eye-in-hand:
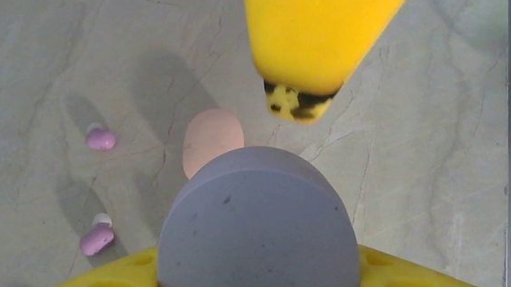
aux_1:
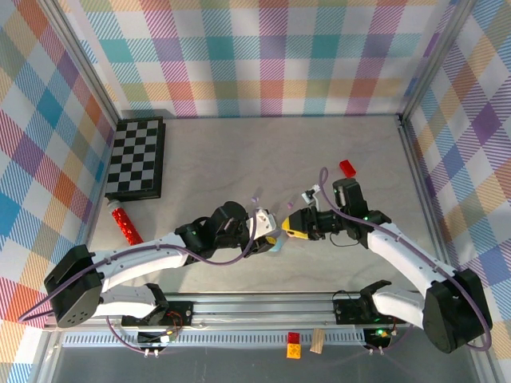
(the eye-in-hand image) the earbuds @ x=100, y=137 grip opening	2.0 cm.
